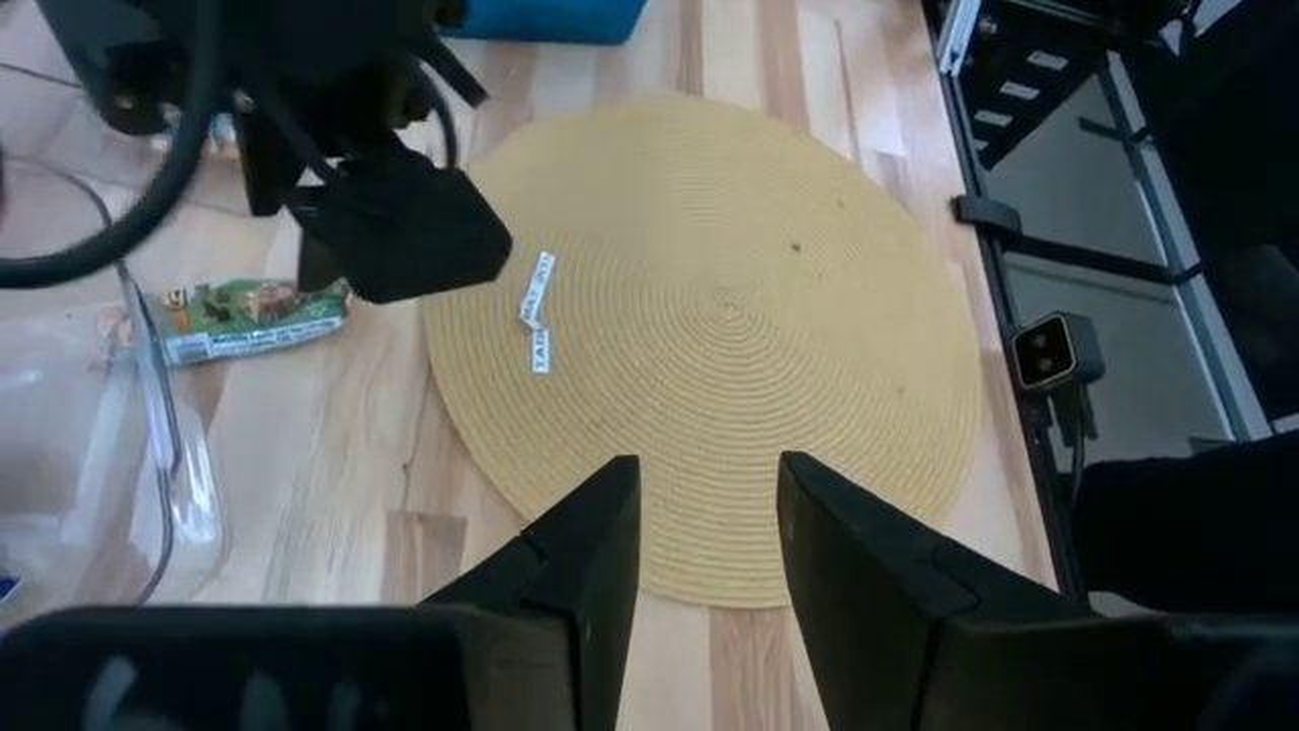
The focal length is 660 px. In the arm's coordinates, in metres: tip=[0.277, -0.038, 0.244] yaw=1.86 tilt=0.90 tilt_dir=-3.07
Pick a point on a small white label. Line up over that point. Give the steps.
Small white label: at (530, 311)
Spot straight below the gripper: (540, 658)
Gap right in the picture ~ -0.024 m
Gap up in the picture ~ 0.191 m
Picture right, in the arm's axes = (cos(yaw), sin(yaw)) = (cos(1.86), sin(1.86)) = (-0.285, 0.958)
Picture up, in the arm's axes = (-sin(yaw), cos(yaw)) = (-0.958, -0.285)
Move = gap right * picture right + gap up * picture up = -0.024 * (-0.285, 0.958) + 0.191 * (-0.958, -0.285) = (-0.176, -0.077) m
Target = tip + move = (0.277, -0.038) + (-0.176, -0.077) = (0.101, -0.115) m
Length of the move = sqrt((-0.176)**2 + (-0.077)**2) = 0.192 m
Lined up before the move (within 0.02 m)? 0.192 >= 0.02, so no
